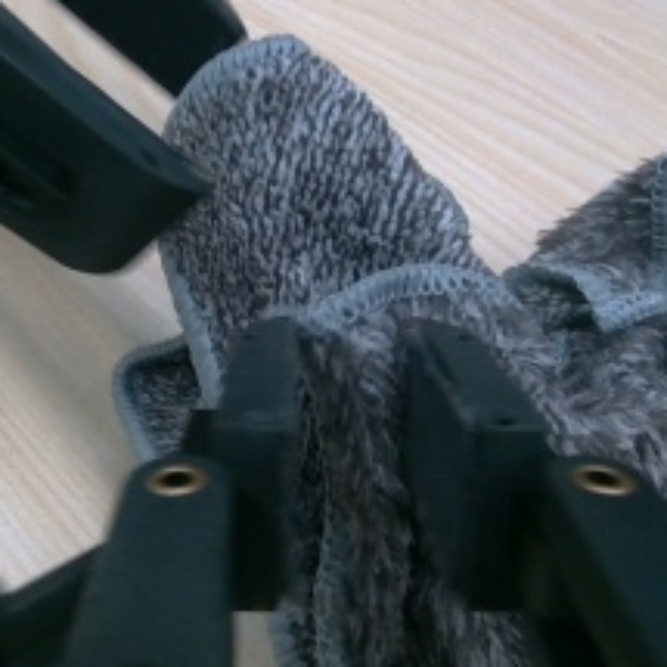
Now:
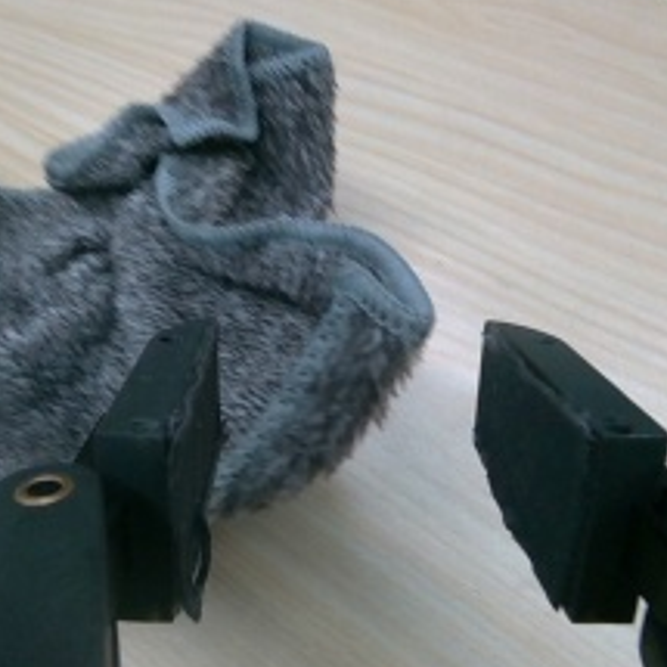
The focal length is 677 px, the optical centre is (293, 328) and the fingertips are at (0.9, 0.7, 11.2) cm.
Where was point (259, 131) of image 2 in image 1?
out of view
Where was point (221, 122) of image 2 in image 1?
[624, 275]
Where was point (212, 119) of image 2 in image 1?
[618, 272]
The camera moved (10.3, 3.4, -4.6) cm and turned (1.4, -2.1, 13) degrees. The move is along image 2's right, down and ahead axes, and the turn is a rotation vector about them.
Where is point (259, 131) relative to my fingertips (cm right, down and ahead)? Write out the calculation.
Same point in image 1: out of view, so can't triangulate
Depth by eye ≈ 21.0 cm
Right of the camera = (x - centre x) * depth / focal length = (259 - 293) * 21.0 / 677 = -1.1 cm
Down from the camera = (y - centre y) * depth / focal length = (131 - 328) * 21.0 / 677 = -6.1 cm
From the fingertips = (right, down, depth) - fingertips = (-1.1, -6.1, 21.0) - (0.9, 0.7, 11.2) = (-2.0, -6.8, 9.8) cm
Between the fingers? no
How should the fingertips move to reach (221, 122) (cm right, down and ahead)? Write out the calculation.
Same point in image 1: (624, 275)
Lens distortion: small
Corrected for the turn = (624, 275) rotated by (-1.4, 2.1, -13) degrees = (635, 214)
Disparity in x = 635 - 221 = 414 px
Pixels from centre = 635 - 293 = 342 px
Depth = (focal length * move right - pixels from centre * move ahead) / disparity = (677 * 10.3 - 342 * (-4.6)) / 414 = (6973.1 - (-1573.2)) / 414 = 8546.3 / 414 = 20.6 cm
Right of the camera = (x - centre x) * depth / focal length = (221 - 293) * 20.6 / 677 = -2.2 cm
Down from the camera = (y - centre y) * depth / focal length = (122 - 328) * 20.6 / 677 = -6.3 cm
From the fingertips = (right, down, depth) - fingertips = (-2.2, -6.3, 20.6) - (0.9, 0.7, 11.2) = (-3.1, -7.0, 9.4) cm
Between the fingers? no
